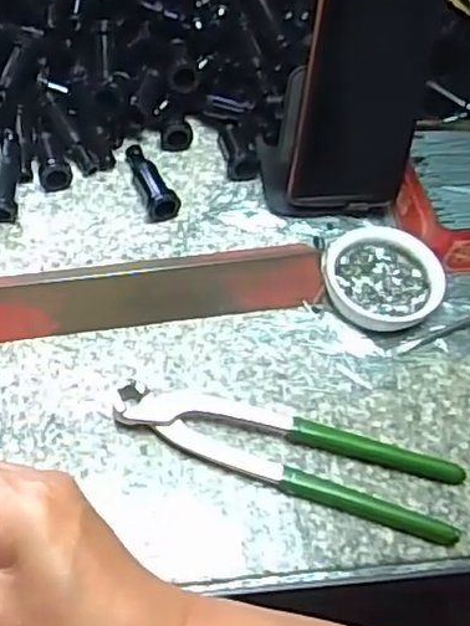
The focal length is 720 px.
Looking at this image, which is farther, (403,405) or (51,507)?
(403,405)

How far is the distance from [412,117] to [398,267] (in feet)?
0.329

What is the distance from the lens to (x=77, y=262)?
0.488 metres

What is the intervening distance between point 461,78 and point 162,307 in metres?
0.301

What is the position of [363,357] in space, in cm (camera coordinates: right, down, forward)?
(7.9, 2.8, 48.0)

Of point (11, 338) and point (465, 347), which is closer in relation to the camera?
point (11, 338)

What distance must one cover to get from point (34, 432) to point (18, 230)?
156 mm

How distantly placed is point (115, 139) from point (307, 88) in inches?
6.03

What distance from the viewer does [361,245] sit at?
1.658ft

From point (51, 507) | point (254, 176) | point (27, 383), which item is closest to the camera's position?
point (51, 507)

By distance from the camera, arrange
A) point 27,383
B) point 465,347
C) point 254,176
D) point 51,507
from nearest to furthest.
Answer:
1. point 51,507
2. point 27,383
3. point 465,347
4. point 254,176

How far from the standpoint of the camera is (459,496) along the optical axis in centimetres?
43.9

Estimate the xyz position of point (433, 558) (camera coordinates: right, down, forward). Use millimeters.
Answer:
(105, 134, 419)

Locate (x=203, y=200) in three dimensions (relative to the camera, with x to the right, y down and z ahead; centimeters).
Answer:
(-2.5, -8.4, 53.4)

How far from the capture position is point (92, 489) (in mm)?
406

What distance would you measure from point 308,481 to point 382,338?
4.56 inches

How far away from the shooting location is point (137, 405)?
423 millimetres

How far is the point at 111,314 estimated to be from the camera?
45.9 cm

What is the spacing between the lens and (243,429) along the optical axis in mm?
438

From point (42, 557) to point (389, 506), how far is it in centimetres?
22.5

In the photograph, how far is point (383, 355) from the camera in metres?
0.482

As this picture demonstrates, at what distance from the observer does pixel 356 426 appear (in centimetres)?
45.4
